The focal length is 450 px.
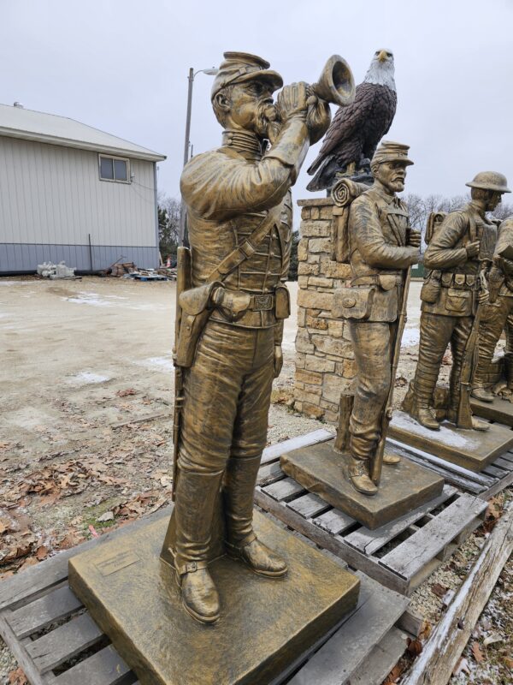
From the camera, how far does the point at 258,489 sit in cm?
354

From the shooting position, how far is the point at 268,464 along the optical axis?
395 cm

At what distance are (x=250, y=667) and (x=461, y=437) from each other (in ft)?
10.7

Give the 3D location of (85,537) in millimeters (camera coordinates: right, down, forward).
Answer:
(-1231, 1404, 3221)

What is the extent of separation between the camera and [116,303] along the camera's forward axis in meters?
13.8

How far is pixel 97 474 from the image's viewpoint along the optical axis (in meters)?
4.04

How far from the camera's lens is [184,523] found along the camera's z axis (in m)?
2.23

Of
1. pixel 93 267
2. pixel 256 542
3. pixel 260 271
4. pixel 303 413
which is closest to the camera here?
pixel 260 271

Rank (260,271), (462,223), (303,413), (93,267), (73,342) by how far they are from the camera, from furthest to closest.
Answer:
(93,267)
(73,342)
(303,413)
(462,223)
(260,271)

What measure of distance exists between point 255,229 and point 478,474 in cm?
328

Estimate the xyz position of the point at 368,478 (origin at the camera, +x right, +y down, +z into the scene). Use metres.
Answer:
(0.84, 1.02, 3.35)

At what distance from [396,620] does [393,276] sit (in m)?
2.12

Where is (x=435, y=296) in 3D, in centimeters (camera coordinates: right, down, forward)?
(172, -44, 429)

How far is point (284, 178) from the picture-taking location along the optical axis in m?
1.74

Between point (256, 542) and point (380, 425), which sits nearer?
point (256, 542)

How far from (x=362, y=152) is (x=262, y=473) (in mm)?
3964

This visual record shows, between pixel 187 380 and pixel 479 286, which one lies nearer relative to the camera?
pixel 187 380

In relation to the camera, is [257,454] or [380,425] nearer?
[257,454]

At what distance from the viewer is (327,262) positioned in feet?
16.5

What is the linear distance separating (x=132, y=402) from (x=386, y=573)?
4.00 metres

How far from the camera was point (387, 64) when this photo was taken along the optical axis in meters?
5.68

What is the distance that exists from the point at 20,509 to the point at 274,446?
2.17 metres

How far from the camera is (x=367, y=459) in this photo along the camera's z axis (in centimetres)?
343
